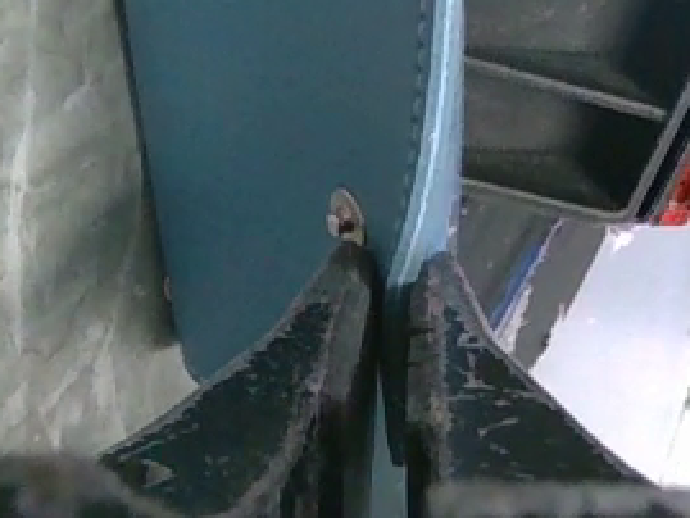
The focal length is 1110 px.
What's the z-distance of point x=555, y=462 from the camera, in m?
0.082 m.

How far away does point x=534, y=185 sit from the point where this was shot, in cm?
19.9 cm.

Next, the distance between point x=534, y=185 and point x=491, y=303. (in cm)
18.9 cm.

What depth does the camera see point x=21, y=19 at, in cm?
16.0 cm.

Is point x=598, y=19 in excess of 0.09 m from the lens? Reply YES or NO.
YES.

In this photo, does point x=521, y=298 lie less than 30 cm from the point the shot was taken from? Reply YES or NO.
NO.

